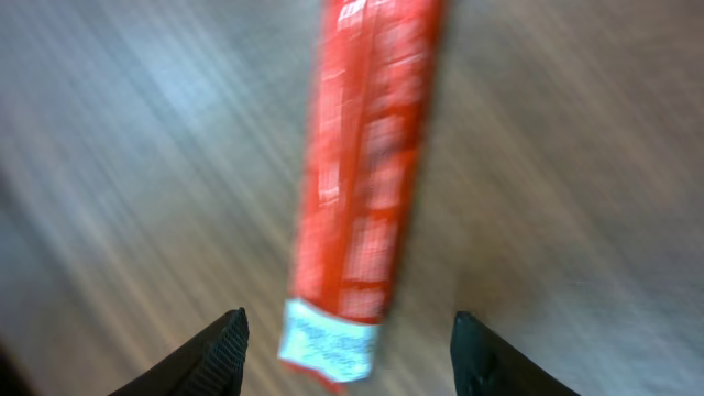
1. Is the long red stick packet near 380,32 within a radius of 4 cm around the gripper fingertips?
Nope
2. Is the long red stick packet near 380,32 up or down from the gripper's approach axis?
Up
